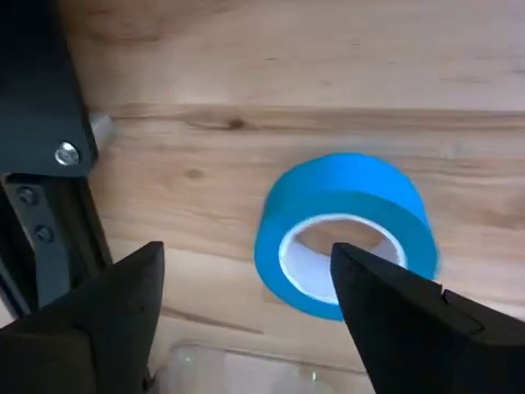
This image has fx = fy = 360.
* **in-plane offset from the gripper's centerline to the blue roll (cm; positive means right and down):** +3.2, -2.1
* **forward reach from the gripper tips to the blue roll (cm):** 1.1
